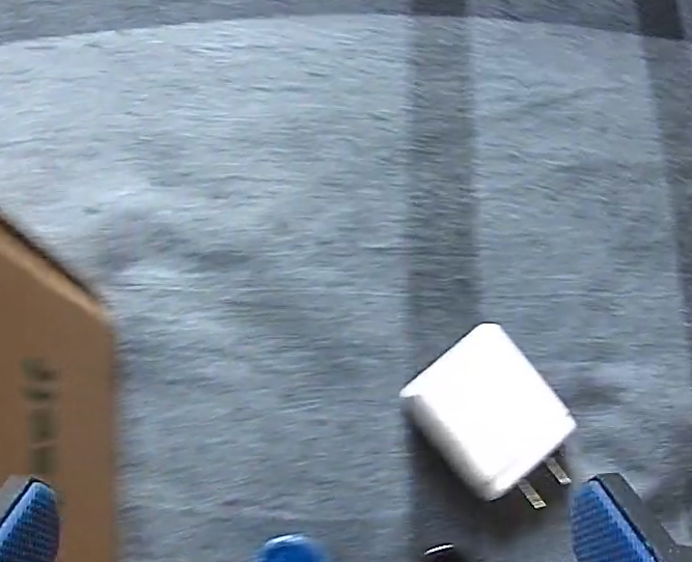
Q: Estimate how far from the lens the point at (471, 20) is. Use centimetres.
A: 27.9
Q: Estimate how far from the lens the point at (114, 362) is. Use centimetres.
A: 23.5
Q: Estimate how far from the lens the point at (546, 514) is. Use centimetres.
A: 21.8
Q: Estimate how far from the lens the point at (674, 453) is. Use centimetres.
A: 21.8
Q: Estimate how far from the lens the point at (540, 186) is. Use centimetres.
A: 25.5
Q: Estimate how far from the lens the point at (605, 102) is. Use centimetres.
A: 26.5
